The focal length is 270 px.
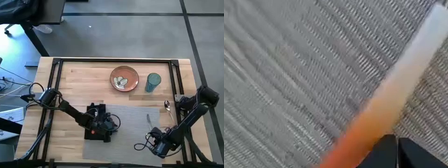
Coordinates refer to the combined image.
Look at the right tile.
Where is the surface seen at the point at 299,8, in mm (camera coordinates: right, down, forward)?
(-14, -30, 113)

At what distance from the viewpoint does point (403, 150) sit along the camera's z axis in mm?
85

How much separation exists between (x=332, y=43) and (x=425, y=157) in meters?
0.061

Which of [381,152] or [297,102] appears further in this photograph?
[297,102]

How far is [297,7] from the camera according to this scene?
0.370 feet

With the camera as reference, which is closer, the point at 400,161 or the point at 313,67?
the point at 400,161

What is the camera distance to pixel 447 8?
96 mm

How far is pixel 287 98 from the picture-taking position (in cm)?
12.6

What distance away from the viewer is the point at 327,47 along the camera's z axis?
0.380 feet

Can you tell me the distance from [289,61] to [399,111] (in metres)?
0.052

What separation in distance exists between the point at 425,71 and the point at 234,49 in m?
0.082

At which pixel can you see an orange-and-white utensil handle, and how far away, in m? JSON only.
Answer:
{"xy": [397, 86], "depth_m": 0.104}

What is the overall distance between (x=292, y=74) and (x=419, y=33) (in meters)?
0.057

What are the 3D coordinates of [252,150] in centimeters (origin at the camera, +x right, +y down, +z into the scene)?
(-4.1, 3.4, 13.8)

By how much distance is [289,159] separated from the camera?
0.134m

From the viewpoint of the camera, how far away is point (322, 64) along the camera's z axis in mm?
118

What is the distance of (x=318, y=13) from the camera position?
0.368ft
